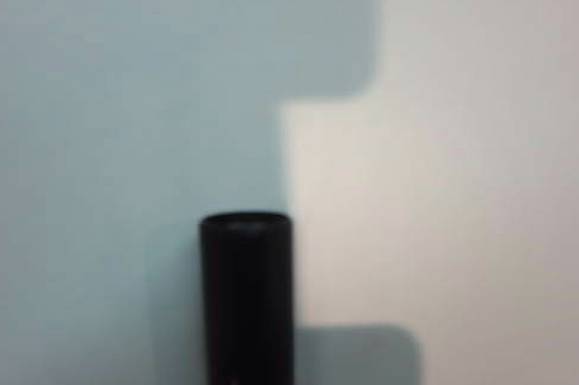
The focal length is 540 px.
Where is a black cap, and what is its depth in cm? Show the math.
Pixel: (245, 243)
Edge pixels: (205, 312), (291, 311)
Size in the image = √((291 - 205)² + (312 - 311)²) = 86 px
True size ≈ 1.3 cm
Distance = focal length · true size / size in the image = 540 · 1.3 / 86 = 8.2 cm
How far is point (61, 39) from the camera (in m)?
0.081
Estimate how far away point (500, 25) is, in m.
0.084
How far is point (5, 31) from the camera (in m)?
0.081
